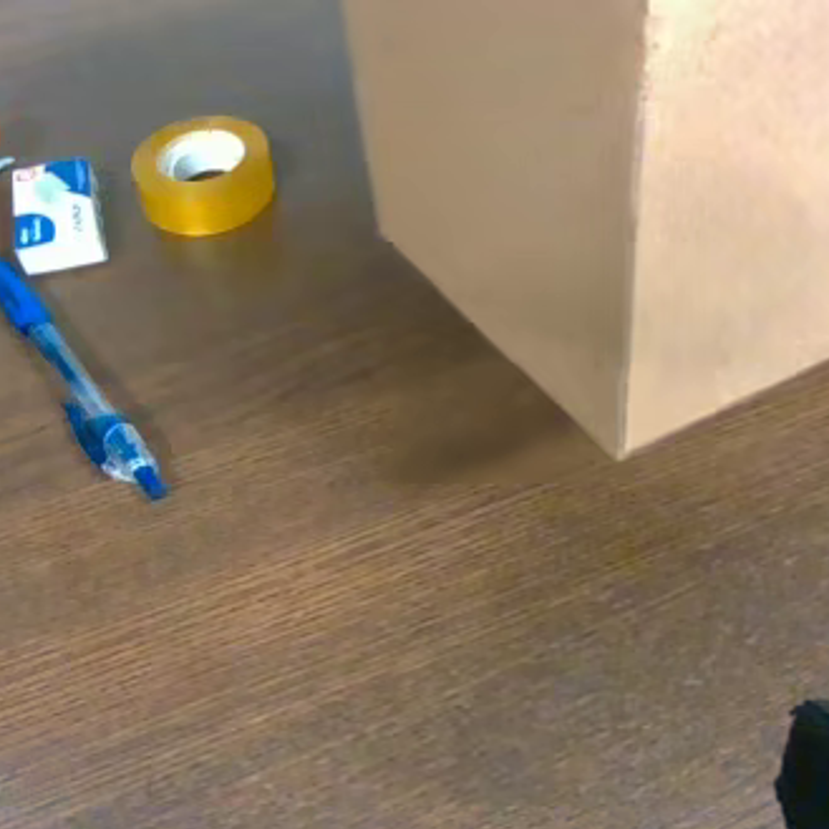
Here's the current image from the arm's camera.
[request] Moving your eyes upward from the bottom of the picture, which do you hit first: the blue pen at column 104, row 432 or the yellow tape roll at column 200, row 165?
[reply] The blue pen.
[request] Which half of the frame is the better place to drop a tool that must not touch the blue pen at column 104, row 432, left or right?
[reply] Right.
[request] With the camera held level facing south, which way from centre lies the blue pen at column 104, row 432, west or east?
[reply] East.
